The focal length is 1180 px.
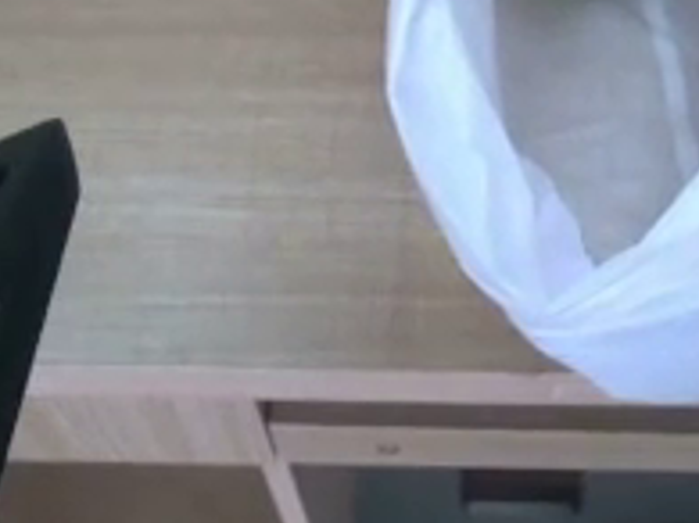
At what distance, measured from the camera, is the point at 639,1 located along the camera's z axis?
52.5cm

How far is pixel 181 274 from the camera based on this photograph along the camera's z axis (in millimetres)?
470

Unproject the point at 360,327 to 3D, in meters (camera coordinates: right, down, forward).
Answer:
(0.005, 0.026, 0.458)

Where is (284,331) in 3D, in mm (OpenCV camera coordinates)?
(-23, 27, 458)

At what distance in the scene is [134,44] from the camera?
0.530 m

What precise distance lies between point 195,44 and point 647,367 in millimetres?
255

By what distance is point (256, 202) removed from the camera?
0.487 m

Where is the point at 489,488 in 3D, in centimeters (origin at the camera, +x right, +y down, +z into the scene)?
(14.1, 22.6, 116.5)

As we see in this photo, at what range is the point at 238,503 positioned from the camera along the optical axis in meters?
1.062

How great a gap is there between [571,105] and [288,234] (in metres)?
0.135

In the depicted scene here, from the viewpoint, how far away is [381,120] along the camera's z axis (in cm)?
50.6

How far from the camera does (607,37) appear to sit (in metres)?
0.519

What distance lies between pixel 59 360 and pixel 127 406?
0.236 feet

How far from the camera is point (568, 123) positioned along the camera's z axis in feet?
1.628

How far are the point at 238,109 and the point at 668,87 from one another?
187mm

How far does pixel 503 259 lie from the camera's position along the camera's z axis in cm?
34.4
